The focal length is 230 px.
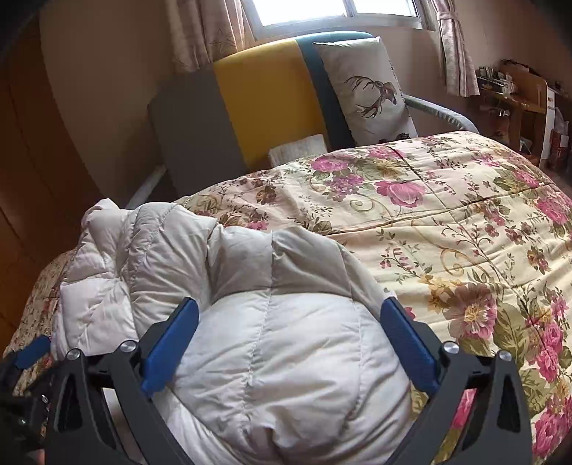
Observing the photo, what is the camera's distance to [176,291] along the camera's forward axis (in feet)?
0.475

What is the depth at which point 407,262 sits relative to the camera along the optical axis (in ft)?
0.662

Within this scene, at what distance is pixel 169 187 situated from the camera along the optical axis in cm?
104.1

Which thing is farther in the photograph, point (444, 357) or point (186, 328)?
point (186, 328)

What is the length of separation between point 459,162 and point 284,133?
0.773 m

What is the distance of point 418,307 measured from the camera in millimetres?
164

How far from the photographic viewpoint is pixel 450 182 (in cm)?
25.9

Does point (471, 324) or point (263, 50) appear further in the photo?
point (263, 50)

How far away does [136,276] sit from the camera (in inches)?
5.69

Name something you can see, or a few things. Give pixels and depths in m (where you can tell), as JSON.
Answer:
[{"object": "deer-print pillow", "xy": [365, 88], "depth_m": 0.729}, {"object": "wooden wardrobe", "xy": [24, 176]}, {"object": "floral quilt", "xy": [453, 231], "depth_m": 0.208}]

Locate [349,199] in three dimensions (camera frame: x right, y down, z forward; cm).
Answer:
(8.4, -4.4, 29.3)

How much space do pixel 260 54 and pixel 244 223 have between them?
89.8cm

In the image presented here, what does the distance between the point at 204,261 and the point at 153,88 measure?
4.455ft

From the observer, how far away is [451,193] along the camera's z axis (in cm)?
24.4

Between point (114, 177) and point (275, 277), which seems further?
point (114, 177)

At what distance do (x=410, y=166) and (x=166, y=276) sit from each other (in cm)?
35.6

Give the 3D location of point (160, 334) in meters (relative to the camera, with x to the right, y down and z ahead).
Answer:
(-0.052, 0.041, 0.076)

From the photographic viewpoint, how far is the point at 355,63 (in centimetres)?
68.8
